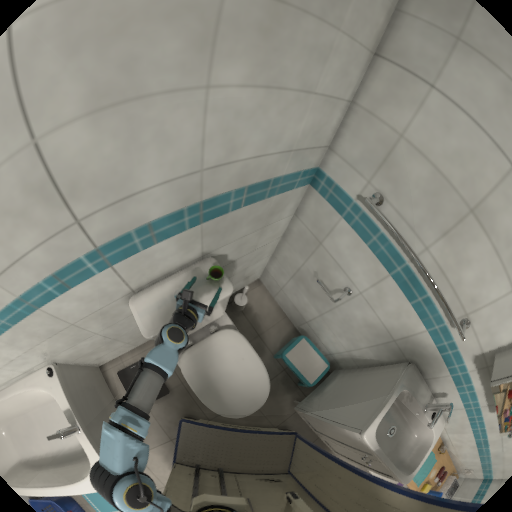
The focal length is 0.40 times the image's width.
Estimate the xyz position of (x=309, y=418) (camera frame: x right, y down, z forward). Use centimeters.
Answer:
(32.3, 98.2, 92.3)

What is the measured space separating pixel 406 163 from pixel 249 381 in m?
1.091

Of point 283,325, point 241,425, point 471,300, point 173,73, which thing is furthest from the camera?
point 283,325

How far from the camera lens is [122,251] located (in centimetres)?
45.9

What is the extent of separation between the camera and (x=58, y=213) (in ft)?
0.818

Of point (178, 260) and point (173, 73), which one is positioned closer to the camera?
point (173, 73)

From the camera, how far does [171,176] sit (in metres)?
0.388

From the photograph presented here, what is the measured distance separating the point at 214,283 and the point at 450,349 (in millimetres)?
1002

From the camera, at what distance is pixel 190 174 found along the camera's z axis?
418mm

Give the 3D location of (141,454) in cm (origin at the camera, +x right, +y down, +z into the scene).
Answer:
(-19.3, 33.5, 18.4)

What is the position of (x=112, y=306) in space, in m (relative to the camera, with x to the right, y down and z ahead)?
(-0.540, 0.190, 0.616)

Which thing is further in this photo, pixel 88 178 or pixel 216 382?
pixel 216 382

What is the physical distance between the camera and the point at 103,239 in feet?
1.259

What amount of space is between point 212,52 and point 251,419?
1.716 metres

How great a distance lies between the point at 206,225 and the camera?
0.623 metres

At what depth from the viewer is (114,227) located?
15.12 inches

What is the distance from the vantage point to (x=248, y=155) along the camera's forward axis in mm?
477

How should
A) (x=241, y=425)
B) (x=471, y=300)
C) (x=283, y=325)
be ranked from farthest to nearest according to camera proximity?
(x=283, y=325)
(x=241, y=425)
(x=471, y=300)

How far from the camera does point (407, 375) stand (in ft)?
2.046

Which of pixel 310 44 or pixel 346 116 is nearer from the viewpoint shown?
pixel 310 44

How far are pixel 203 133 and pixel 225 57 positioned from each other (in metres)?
0.162

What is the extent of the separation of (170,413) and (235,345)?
790mm

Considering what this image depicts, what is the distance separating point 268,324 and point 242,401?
2.377 ft
